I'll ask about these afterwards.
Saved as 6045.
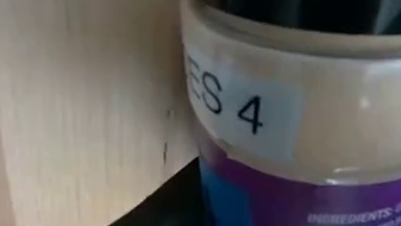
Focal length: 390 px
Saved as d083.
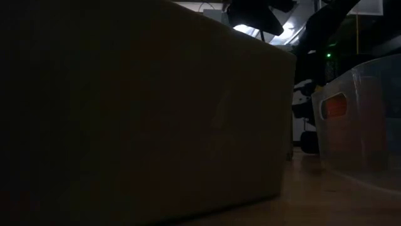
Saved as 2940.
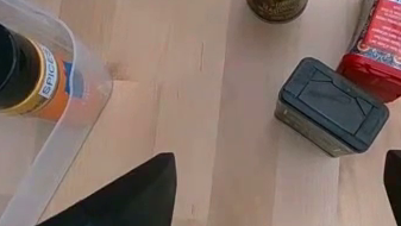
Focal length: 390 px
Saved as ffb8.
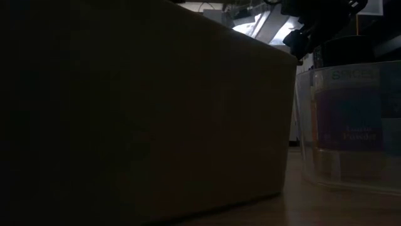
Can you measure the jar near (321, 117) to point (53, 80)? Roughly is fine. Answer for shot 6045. Somewhere around 7 centimetres.
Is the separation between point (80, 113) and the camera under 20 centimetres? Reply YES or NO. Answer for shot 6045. YES
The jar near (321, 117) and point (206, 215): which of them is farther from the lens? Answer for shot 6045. Point (206, 215) is more distant.
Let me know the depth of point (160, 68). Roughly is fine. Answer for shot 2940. Maybe 31 centimetres.
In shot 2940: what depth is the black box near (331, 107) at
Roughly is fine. Looks like 21 centimetres.
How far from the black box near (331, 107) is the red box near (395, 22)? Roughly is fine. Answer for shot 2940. ~7 centimetres
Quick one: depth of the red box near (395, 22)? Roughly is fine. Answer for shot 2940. 22 centimetres, roughly.
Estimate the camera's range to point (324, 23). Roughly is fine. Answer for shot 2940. Estimated at 30 centimetres.
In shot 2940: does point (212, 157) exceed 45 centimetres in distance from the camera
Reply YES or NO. NO
